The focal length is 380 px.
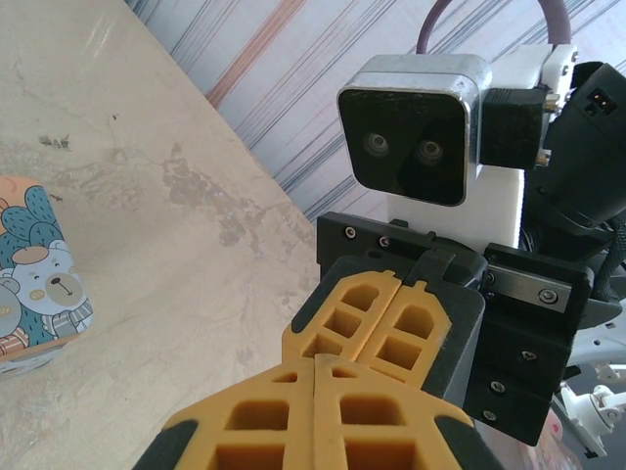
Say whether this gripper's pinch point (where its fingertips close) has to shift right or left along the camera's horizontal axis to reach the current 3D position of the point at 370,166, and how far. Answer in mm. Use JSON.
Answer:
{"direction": "right", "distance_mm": 21}

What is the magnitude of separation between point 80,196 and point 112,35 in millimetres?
332

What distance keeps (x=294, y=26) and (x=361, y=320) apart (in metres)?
0.66

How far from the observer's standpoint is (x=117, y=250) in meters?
0.39

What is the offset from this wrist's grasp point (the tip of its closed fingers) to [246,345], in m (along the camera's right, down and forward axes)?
(-0.073, 0.097, 0.350)

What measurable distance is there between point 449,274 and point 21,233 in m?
0.28

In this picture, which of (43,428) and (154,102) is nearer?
(43,428)

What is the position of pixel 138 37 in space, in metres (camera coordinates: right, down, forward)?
(-0.285, -0.324, 0.629)

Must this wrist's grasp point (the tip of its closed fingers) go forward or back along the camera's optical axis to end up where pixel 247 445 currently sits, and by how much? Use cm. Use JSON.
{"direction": "back", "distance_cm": 3.5}

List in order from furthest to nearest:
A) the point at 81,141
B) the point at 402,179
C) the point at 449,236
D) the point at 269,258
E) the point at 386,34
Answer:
the point at 386,34 → the point at 269,258 → the point at 81,141 → the point at 449,236 → the point at 402,179

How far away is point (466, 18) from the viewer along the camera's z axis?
22.54 inches

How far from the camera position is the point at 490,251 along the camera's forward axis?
141mm

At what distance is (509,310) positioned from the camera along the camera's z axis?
13.9 centimetres

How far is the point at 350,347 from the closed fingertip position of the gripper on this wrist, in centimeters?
1.9

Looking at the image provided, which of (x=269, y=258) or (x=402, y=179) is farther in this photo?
(x=269, y=258)

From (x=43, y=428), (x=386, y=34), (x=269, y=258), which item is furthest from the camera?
(x=386, y=34)

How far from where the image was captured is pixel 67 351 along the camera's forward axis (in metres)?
0.31

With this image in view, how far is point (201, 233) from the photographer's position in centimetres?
49.0

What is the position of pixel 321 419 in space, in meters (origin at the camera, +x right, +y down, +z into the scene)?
(0.002, 0.031, 0.062)

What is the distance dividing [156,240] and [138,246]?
0.03 m

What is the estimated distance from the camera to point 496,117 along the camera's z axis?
0.352ft

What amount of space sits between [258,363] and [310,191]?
39.7cm

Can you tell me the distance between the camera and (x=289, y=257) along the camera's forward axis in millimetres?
599

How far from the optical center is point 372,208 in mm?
731

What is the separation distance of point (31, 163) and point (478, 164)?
41.8cm

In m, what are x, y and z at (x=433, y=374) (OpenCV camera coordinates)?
(0.033, 0.037, 0.099)

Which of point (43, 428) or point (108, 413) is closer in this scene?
point (43, 428)
